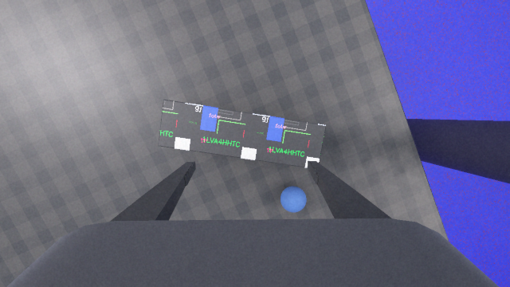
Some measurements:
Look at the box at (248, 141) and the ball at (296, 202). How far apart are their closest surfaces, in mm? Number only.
29
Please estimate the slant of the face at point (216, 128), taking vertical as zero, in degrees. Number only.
90
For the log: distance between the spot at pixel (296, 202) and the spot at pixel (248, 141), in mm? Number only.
85
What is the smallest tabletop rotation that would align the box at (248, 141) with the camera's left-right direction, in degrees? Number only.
9
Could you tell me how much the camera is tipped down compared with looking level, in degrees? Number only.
83
